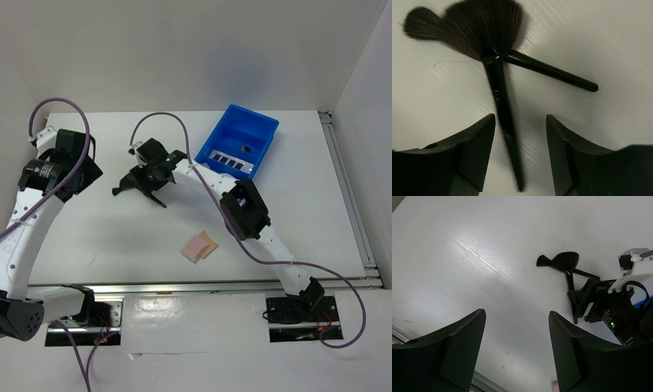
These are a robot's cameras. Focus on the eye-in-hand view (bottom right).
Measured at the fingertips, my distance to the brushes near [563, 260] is 10.5 inches.
